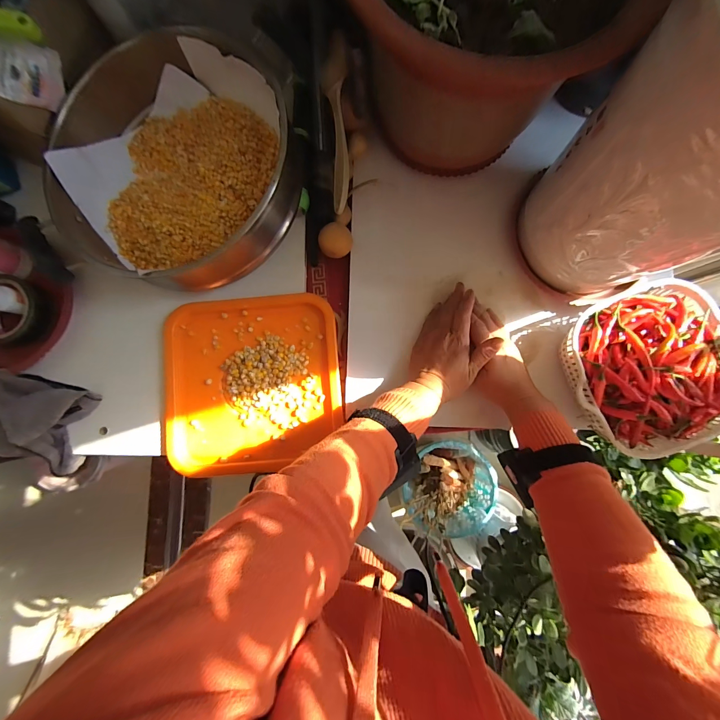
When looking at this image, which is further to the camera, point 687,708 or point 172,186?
point 172,186

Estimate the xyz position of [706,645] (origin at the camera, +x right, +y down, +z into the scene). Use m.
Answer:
(0.225, 0.186, 0.210)

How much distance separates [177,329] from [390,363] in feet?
1.000

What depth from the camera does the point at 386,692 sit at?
0.730 feet

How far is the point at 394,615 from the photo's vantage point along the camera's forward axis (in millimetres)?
264

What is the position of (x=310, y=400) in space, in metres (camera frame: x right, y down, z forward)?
(-0.069, 0.056, 0.449)

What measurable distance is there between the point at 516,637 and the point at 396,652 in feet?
2.257

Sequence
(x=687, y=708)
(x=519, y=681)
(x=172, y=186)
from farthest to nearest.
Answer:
(x=519, y=681) > (x=172, y=186) > (x=687, y=708)

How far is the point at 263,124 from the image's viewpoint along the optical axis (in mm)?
437

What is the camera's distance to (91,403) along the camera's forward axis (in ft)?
1.474

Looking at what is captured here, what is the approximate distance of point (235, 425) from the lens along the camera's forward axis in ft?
1.483

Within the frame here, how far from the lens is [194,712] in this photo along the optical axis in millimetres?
120

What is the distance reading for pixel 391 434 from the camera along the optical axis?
0.332 meters

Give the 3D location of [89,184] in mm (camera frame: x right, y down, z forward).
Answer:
(-371, -241, 443)

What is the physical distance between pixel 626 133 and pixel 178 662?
455 millimetres

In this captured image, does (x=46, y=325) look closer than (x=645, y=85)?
No

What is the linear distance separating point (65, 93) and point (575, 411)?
0.771 meters

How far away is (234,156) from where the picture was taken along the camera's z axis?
1.404 ft

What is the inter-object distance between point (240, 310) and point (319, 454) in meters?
0.272

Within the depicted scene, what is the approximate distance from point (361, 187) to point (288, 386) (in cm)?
30.9

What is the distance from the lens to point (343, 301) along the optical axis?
48.5cm

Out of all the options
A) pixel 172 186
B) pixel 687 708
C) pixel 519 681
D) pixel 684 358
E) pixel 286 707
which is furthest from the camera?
pixel 519 681

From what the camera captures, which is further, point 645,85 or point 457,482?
point 457,482
